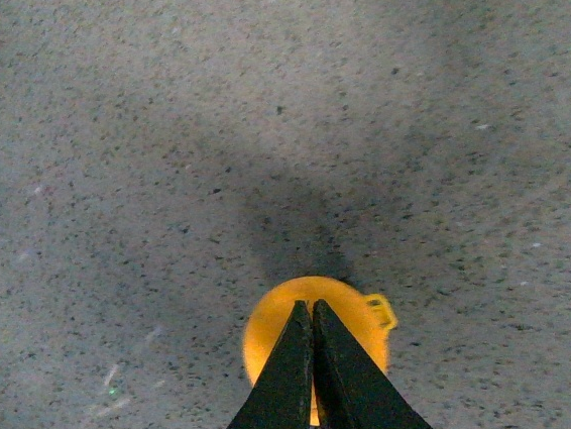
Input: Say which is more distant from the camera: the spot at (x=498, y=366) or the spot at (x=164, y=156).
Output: spot at (x=164, y=156)
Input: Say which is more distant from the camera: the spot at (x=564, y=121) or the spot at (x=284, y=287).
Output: spot at (x=564, y=121)
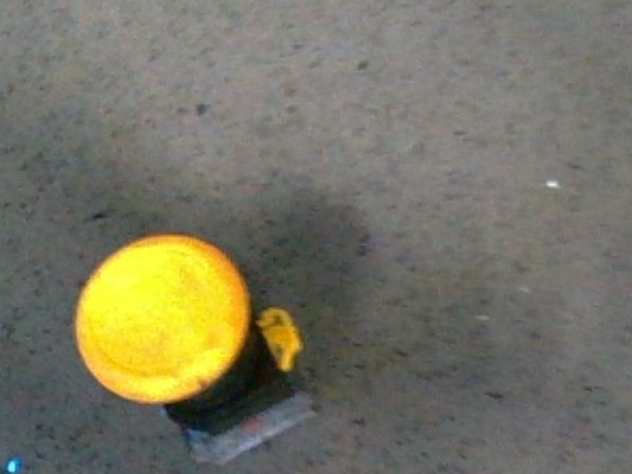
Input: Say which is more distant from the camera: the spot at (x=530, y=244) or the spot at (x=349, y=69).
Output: spot at (x=349, y=69)
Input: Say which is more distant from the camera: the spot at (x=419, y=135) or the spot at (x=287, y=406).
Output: spot at (x=419, y=135)
